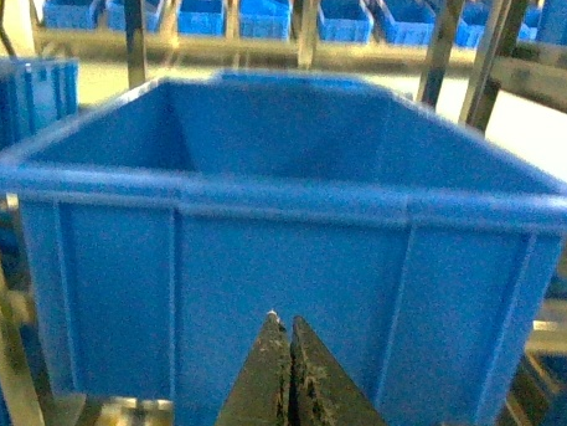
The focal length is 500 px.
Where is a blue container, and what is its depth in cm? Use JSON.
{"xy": [191, 208], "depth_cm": 26.7}
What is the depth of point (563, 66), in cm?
85.4
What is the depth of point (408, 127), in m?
0.618
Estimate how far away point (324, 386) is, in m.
0.077
